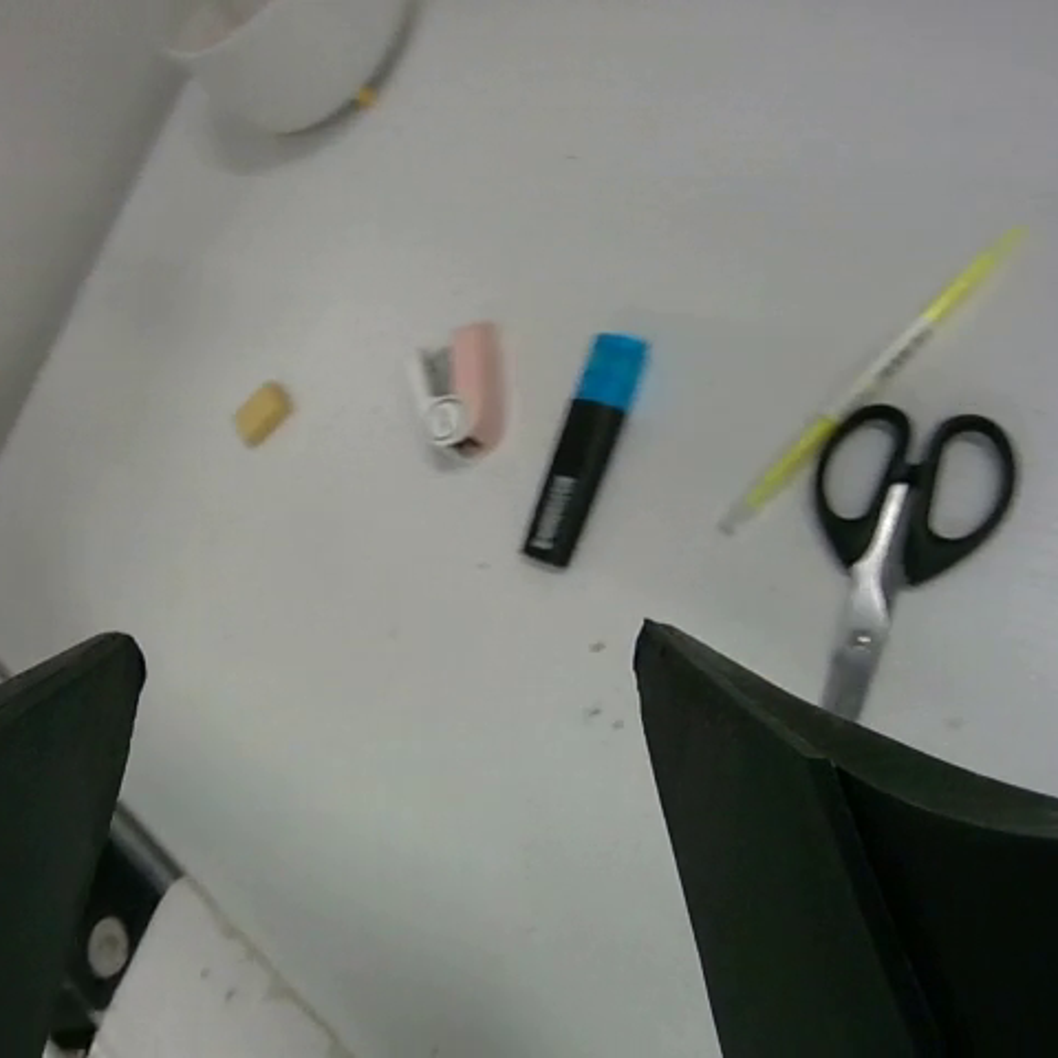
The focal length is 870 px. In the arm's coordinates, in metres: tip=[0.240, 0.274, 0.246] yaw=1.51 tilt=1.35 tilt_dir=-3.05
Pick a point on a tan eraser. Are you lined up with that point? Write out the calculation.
Tan eraser: at (267, 406)
Going straight down, the gripper lands at: (748, 795)
Gap right in the picture ≈ -0.227 m
Gap up in the picture ≈ 0.236 m
Picture right, in the arm's axes = (cos(yaw), sin(yaw)) = (cos(1.51), sin(1.51)) = (0.061, 0.998)
Picture up, in the arm's axes = (-sin(yaw), cos(yaw)) = (-0.998, 0.061)
Move = gap right × picture right + gap up × picture up = -0.227 × (0.061, 0.998) + 0.236 × (-0.998, 0.061) = (-0.249, -0.212) m
Target = tip + move = (0.240, 0.274) + (-0.249, -0.212) = (-0.009, 0.062) m
Distance to move = √((-0.249)² + (-0.212)²) = 0.327 m
Lined up (within 0.02 m)? 0.327 ≥ 0.02, so no
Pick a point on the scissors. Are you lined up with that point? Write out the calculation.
Scissors: at (889, 549)
Going straight down, the gripper lands at: (748, 795)
Gap right in the picture ≈ 0.064 m
Gap up in the picture ≈ 0.076 m
Picture right, in the arm's axes = (cos(yaw), sin(yaw)) = (cos(1.51), sin(1.51)) = (0.061, 0.998)
Picture up, in the arm's axes = (-sin(yaw), cos(yaw)) = (-0.998, 0.061)
Move = gap right × picture right + gap up × picture up = 0.064 × (0.061, 0.998) + 0.076 × (-0.998, 0.061) = (-0.072, 0.069) m
Target = tip + move = (0.240, 0.274) + (-0.072, 0.069) = (0.168, 0.343) m
Distance to move = √((-0.072)² + 0.069²) = 0.100 m
Lined up (within 0.02 m)? 0.100 ≥ 0.02, so no
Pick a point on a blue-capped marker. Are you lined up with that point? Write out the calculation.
Blue-capped marker: at (616, 364)
Going straight down, the gripper lands at: (748, 795)
Gap right in the picture ≈ -0.019 m
Gap up in the picture ≈ 0.180 m
Picture right, in the arm's axes = (cos(yaw), sin(yaw)) = (cos(1.51), sin(1.51)) = (0.061, 0.998)
Picture up, in the arm's axes = (-sin(yaw), cos(yaw)) = (-0.998, 0.061)
Move = gap right × picture right + gap up × picture up = -0.019 × (0.061, 0.998) + 0.180 × (-0.998, 0.061) = (-0.181, -0.008) m
Target = tip + move = (0.240, 0.274) + (-0.181, -0.008) = (0.059, 0.266) m
Distance to move = √((-0.181)² + (-0.008)²) = 0.181 m
Lined up (within 0.02 m)? 0.181 ≥ 0.02, so no
